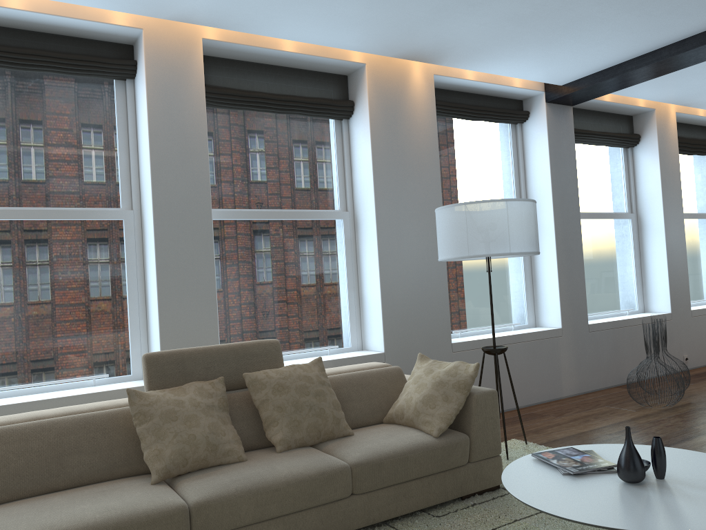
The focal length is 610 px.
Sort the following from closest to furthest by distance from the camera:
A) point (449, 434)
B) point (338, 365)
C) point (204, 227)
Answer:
1. point (449, 434)
2. point (204, 227)
3. point (338, 365)

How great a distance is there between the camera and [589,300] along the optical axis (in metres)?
6.70

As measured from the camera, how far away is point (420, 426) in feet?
11.2

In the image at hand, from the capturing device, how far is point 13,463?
2725 mm

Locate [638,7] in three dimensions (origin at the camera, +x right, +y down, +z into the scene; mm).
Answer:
(1955, -1757, 4184)

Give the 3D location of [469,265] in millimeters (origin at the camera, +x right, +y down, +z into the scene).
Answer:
(1107, 3, 5826)

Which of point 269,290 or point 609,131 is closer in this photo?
point 269,290

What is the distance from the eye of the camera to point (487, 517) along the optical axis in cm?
308

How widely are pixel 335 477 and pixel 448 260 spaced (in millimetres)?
2081

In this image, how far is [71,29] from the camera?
396 cm

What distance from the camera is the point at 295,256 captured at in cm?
488

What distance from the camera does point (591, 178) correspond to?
689 cm

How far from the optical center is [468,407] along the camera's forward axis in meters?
3.44

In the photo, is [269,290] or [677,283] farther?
[677,283]

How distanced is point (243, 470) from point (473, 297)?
3.44 m

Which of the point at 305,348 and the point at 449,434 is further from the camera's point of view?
the point at 305,348

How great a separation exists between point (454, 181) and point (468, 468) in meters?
3.15

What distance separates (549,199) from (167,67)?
3.78 metres

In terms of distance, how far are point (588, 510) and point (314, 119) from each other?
149 inches

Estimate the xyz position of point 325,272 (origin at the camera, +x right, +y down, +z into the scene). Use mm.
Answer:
(-229, 59, 5010)

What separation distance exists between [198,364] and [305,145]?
7.62 ft

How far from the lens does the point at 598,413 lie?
5.24m

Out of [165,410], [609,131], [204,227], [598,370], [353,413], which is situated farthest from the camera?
[609,131]
